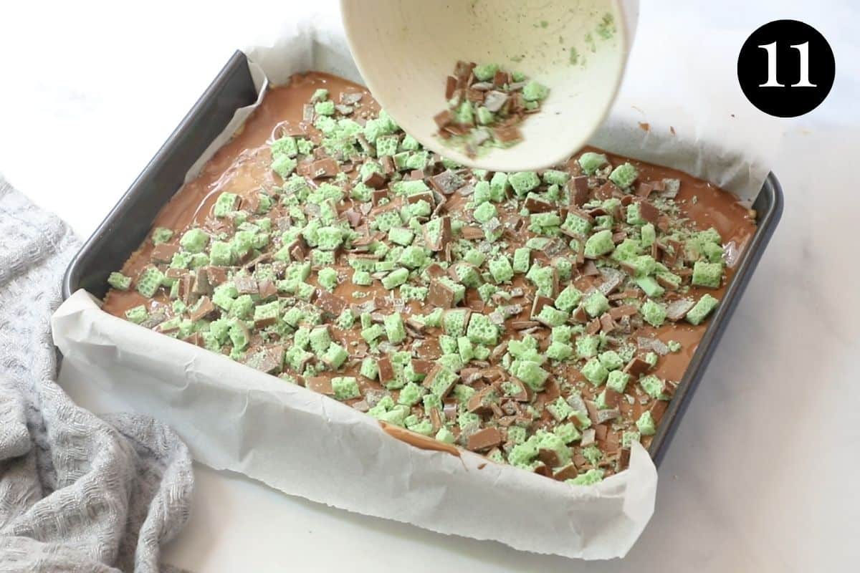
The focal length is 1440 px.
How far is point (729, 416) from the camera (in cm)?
51.1
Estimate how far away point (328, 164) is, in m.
0.560
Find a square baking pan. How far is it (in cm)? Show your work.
Position in the image: (218, 117)
Edges: (135, 180), (739, 298)
Size in the image = √((739 − 135)² + (298 − 180)²) = 615 px
Actual size ≈ 23.0 cm
Depth = focal length × actual size / size in the image = 1440 × 23.0 / 615 = 53.9 cm
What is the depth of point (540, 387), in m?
0.499
